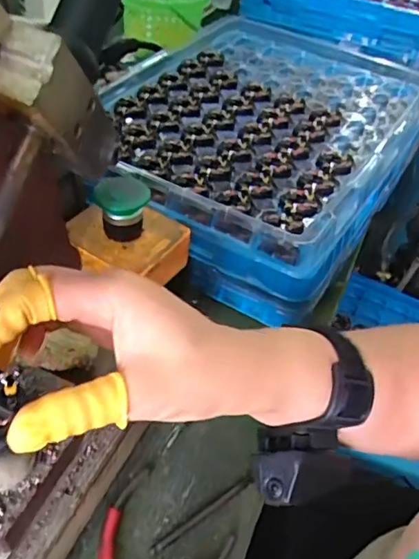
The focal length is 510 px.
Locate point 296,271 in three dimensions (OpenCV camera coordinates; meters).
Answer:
(0.062, -0.005, 0.378)

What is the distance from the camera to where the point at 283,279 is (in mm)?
382

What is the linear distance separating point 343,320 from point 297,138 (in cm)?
40.7

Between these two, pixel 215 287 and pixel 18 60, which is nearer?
pixel 18 60

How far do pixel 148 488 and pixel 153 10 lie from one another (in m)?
0.617

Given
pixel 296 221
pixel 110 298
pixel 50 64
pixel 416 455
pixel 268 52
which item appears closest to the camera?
pixel 50 64

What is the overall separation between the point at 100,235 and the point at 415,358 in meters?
0.227

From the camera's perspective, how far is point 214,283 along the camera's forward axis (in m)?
0.417

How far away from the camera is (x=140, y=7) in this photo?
0.702 meters

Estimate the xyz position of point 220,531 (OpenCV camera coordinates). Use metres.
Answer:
(0.007, 0.148, 0.293)

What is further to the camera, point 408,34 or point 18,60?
point 408,34

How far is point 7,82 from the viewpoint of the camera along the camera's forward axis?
0.142 m

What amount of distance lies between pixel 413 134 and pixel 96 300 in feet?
1.620

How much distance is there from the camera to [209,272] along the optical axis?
1.351 ft

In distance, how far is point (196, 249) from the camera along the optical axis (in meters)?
0.405

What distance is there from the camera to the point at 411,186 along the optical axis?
124.0cm

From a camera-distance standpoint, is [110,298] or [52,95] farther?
[110,298]

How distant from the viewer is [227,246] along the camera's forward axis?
39.1cm

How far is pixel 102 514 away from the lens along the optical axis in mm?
291

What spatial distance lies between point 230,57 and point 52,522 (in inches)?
22.08

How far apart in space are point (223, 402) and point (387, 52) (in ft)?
2.520

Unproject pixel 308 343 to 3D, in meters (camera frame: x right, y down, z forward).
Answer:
(0.054, 0.035, 0.284)

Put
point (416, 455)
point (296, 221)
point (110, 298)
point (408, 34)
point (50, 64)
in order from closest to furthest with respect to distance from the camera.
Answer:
1. point (50, 64)
2. point (110, 298)
3. point (416, 455)
4. point (296, 221)
5. point (408, 34)
